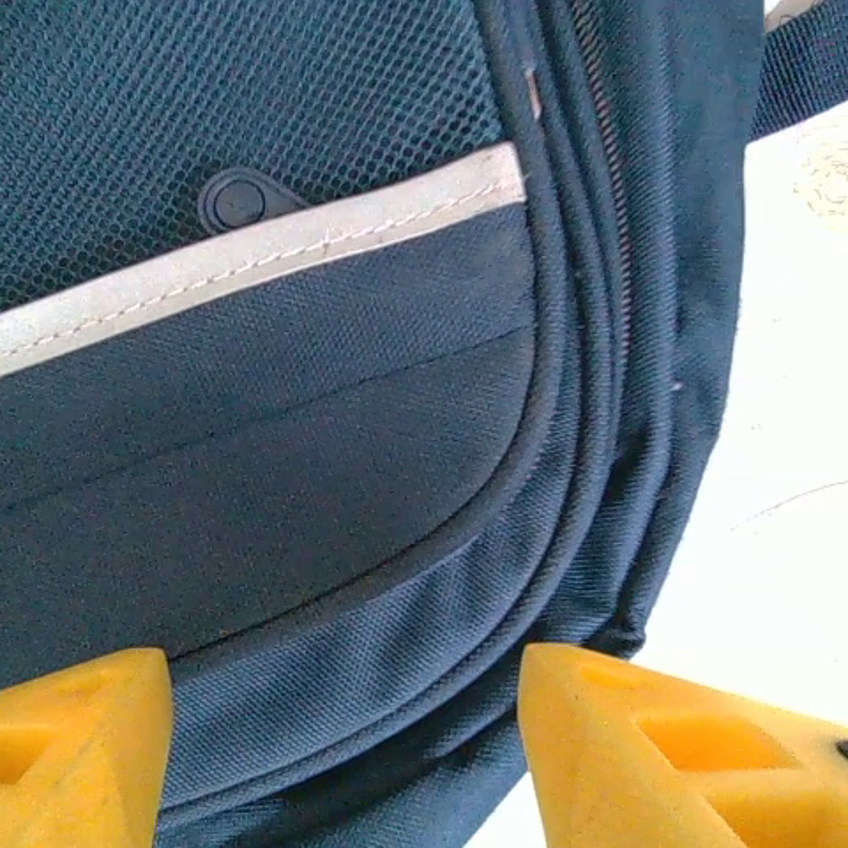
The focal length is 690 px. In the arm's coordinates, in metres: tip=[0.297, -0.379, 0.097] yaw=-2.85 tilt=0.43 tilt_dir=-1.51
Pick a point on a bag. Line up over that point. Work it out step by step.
Bag: at (345, 449)
Spot straight below the gripper: (328, 613)
Error right in the picture ≈ 0.003 m
Error up in the picture ≈ 0.028 m
Picture right, in the arm's axes = (cos(yaw), sin(yaw)) = (cos(-2.85), sin(-2.85)) = (-0.958, -0.287)
Picture up, in the arm's axes = (-sin(yaw), cos(yaw)) = (0.287, -0.958)
Move = error right * picture right + error up * picture up = 0.003 * (-0.958, -0.287) + 0.028 * (0.287, -0.958) = (0.005, -0.028) m
New position = tip + move = (0.297, -0.379) + (0.005, -0.028) = (0.302, -0.407) m
Length of the move = sqrt(0.005^2 + (-0.028)^2) = 0.028 m
Lined up before moving (within 0.02 m)? 0.028 >= 0.02, so no
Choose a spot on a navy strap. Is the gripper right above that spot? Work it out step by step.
Navy strap: at (831, 53)
Spot straight below the gripper: (328, 613)
Error right in the picture ≈ 0.130 m
Error up in the picture ≈ 0.121 m
Picture right, in the arm's axes = (cos(yaw), sin(yaw)) = (cos(-2.85), sin(-2.85)) = (-0.958, -0.287)
Picture up, in the arm's axes = (-sin(yaw), cos(yaw)) = (0.287, -0.958)
Move = error right * picture right + error up * picture up = 0.130 * (-0.958, -0.287) + 0.121 * (0.287, -0.958) = (-0.090, -0.153) m
New position = tip + move = (0.297, -0.379) + (-0.090, -0.153) = (0.207, -0.532) m
Length of the move = sqrt((-0.090)^2 + (-0.153)^2) = 0.178 m
Lined up (within 0.02 m)? 0.178 >= 0.02, so no
